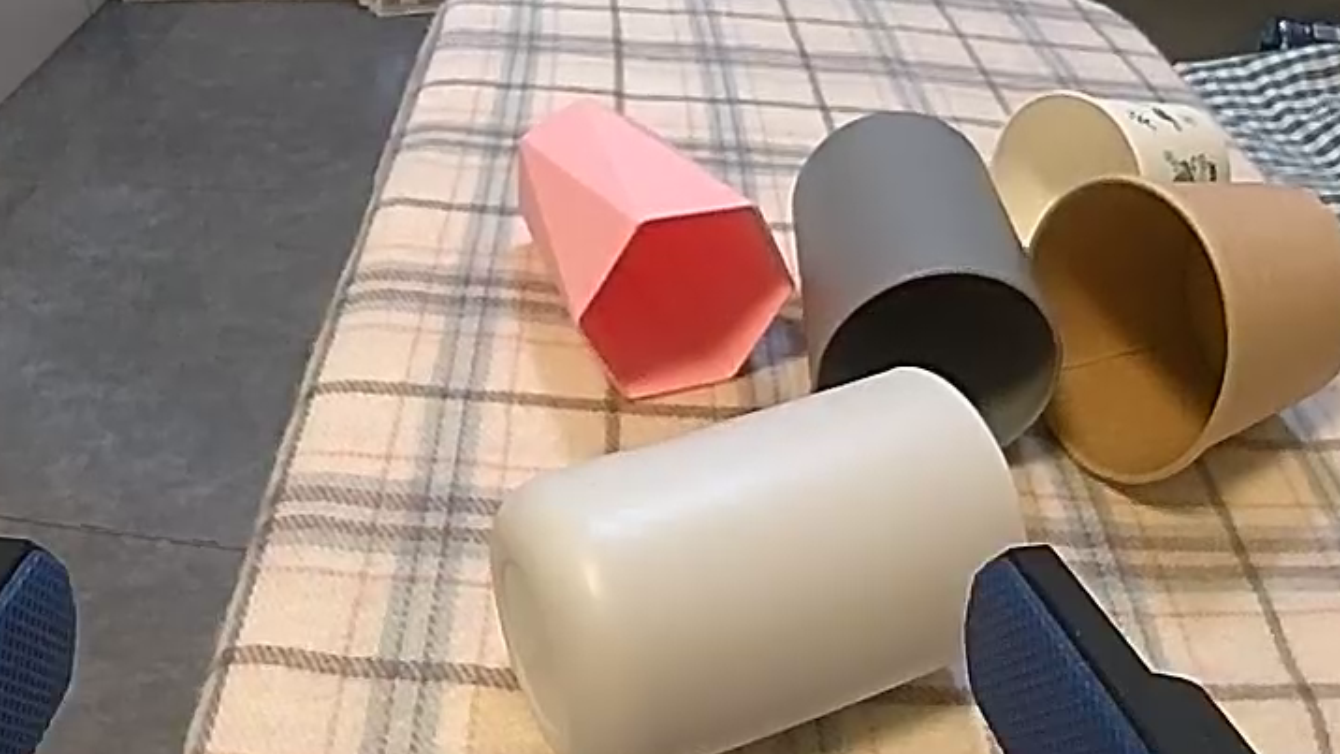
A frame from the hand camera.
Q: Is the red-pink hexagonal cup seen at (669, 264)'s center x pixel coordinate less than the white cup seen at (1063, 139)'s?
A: Yes
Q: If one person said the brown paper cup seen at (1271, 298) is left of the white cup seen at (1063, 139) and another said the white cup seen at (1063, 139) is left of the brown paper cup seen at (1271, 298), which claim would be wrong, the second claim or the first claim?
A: The first claim
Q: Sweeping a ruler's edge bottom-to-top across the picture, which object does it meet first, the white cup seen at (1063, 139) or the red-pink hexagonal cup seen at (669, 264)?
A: The red-pink hexagonal cup
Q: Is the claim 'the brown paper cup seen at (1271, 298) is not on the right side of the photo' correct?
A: No
